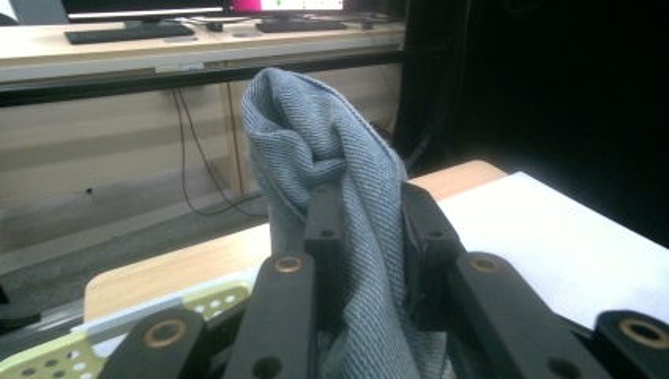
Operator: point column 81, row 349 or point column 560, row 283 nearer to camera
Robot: point column 81, row 349
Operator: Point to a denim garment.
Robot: column 332, row 166
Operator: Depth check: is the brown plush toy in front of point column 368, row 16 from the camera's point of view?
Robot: can't see any brown plush toy
